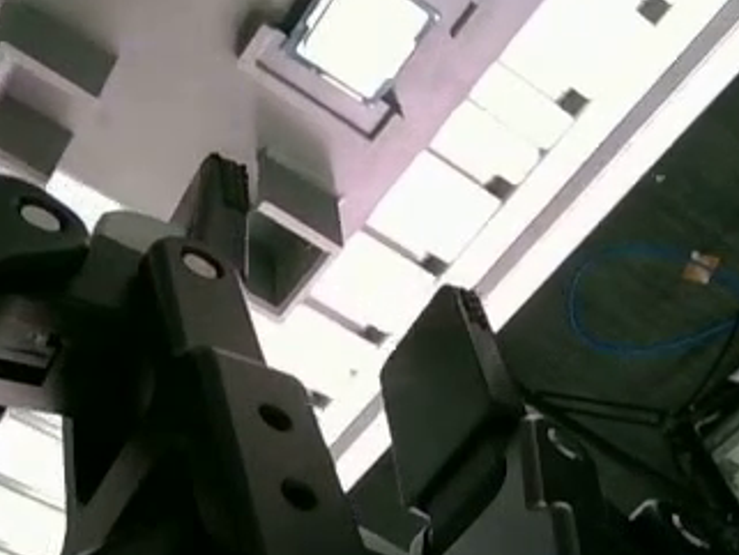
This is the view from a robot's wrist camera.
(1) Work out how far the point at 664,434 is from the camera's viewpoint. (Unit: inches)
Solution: 55.8 inches
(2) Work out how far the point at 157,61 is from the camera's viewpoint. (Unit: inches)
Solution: 12.2 inches
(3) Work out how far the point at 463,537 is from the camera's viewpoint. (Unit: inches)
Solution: 4.9 inches
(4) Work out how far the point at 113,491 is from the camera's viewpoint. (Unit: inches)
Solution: 3.8 inches
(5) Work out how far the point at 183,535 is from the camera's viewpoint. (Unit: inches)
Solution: 3.1 inches
